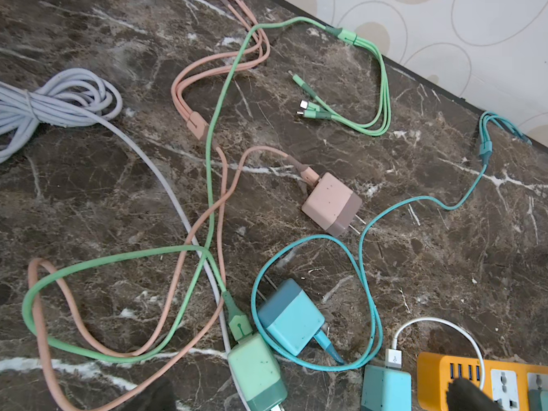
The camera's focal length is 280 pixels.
(1) Which of the two gets the smaller horizontal pixel coordinate, the grey coil or the white USB lead?
1: the grey coil 2: the white USB lead
Solution: 1
(2) If the gripper ignored the item closer to the image's bottom edge, which of the pink charger at (331, 203) or the white USB lead would it pick?
1: the pink charger 2: the white USB lead
Solution: 1
(3) If the arm must stay on the far side of the white USB lead from the blue charger at (290, 316), which side of the white USB lead should it be on, left or right?
1: right 2: left
Solution: 1
(4) A point further along the ray from the green charger at (257, 376) past the grey coil lies on which side of the grey coil, right or left?
1: left 2: right
Solution: 1
